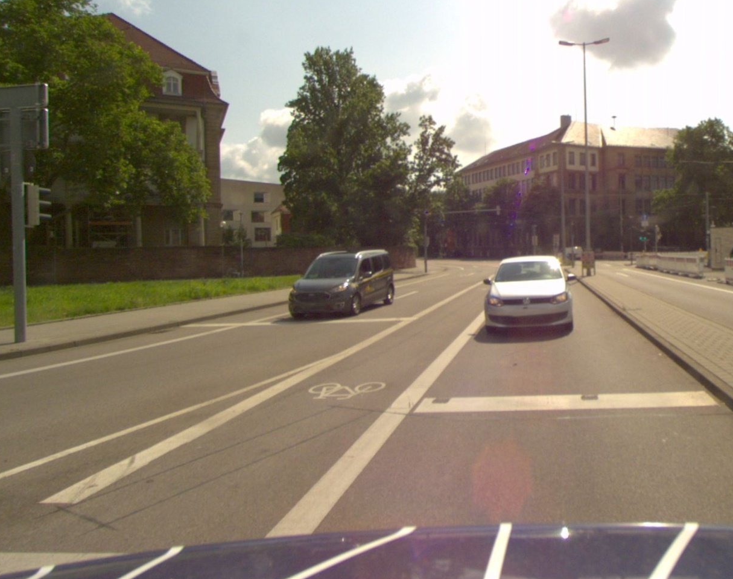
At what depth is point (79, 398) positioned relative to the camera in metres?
8.48

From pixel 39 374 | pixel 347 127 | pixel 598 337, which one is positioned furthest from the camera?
pixel 347 127

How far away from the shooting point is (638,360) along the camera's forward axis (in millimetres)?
7299

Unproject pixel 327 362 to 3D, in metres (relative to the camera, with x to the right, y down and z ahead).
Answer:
(-0.52, 1.18, 9.49)

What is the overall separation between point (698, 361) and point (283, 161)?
75748 millimetres

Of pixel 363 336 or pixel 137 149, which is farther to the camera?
pixel 137 149

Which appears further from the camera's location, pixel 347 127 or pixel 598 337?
pixel 347 127

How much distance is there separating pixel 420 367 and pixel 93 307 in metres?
14.1

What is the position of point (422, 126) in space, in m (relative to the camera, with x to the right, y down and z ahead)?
(5.93, -16.68, 55.79)

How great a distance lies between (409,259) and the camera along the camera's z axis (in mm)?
57302

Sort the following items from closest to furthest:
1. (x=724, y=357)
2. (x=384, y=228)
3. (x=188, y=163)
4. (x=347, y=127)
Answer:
(x=724, y=357) → (x=188, y=163) → (x=384, y=228) → (x=347, y=127)

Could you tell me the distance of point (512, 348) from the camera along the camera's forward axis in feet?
29.8

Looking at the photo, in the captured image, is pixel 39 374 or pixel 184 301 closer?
pixel 39 374

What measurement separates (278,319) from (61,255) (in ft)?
90.9

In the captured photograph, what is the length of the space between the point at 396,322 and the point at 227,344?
12.6 feet

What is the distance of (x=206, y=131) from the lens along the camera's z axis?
53652 mm

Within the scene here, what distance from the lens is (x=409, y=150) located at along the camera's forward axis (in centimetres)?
5316

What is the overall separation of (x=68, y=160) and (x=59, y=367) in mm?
31143

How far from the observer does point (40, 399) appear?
8664 millimetres

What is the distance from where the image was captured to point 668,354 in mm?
7030

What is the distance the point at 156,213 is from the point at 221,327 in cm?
4034

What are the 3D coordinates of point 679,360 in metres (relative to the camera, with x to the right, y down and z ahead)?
(4.05, 0.97, 6.50)

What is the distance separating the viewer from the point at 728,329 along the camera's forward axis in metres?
9.11
